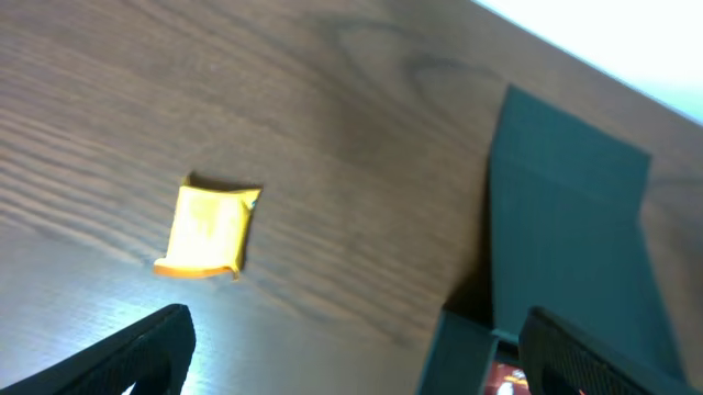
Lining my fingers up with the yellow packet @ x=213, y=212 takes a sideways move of 10.8cm left.
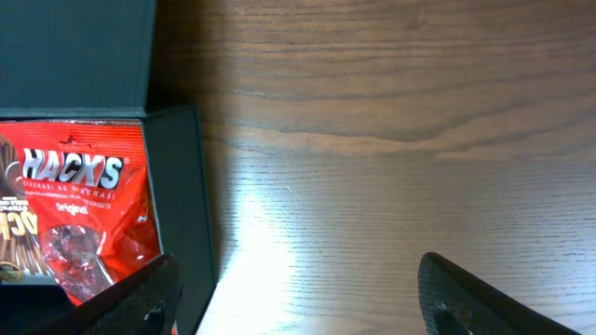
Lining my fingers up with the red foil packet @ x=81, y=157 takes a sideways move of 14.7cm left.
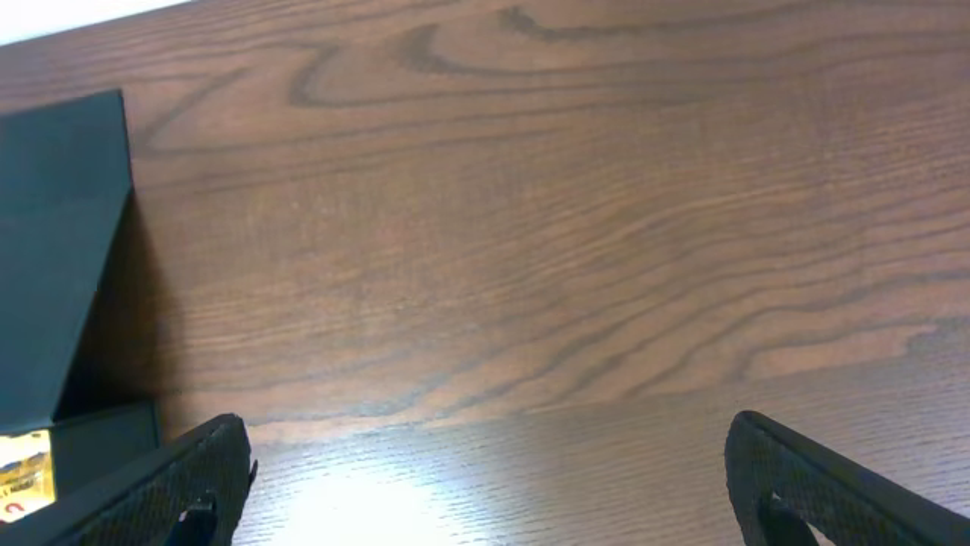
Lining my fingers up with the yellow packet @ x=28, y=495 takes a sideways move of 26.6cm left.
